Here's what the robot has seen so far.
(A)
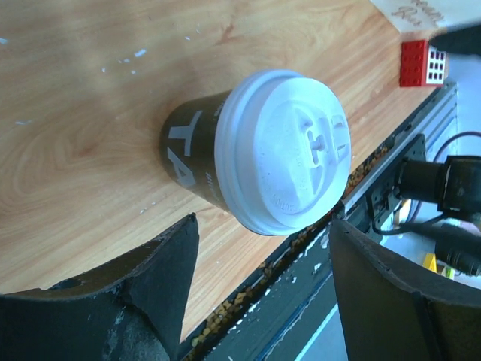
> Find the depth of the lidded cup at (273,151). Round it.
16 centimetres.
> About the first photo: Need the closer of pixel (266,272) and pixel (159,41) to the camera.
Pixel (159,41).
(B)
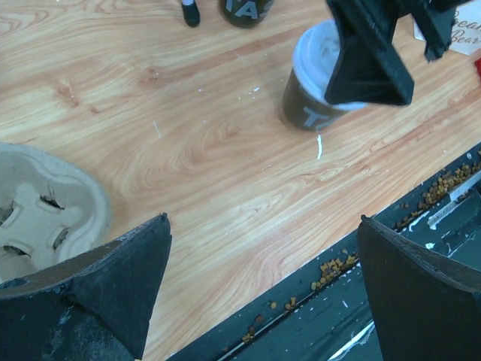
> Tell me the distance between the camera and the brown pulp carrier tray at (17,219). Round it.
28 centimetres.
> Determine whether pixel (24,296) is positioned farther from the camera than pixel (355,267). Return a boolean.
False
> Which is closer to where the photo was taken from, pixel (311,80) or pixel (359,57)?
Pixel (359,57).
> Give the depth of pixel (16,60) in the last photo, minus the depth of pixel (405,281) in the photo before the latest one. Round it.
28 centimetres.
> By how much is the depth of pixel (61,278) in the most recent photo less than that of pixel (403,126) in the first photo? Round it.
43 centimetres.
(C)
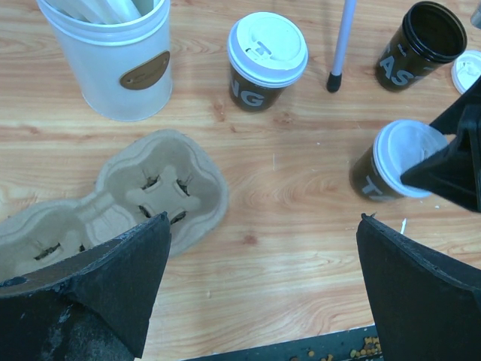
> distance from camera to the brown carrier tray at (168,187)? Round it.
34 centimetres.
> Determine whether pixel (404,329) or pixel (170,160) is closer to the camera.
Pixel (404,329).
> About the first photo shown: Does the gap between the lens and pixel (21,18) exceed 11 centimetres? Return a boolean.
True
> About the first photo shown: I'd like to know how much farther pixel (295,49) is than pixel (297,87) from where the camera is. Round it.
15 centimetres.
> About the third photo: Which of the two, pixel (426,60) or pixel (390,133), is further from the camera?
Pixel (426,60).
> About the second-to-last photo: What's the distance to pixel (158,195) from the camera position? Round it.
35 centimetres.
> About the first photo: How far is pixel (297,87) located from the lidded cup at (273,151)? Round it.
4 centimetres.
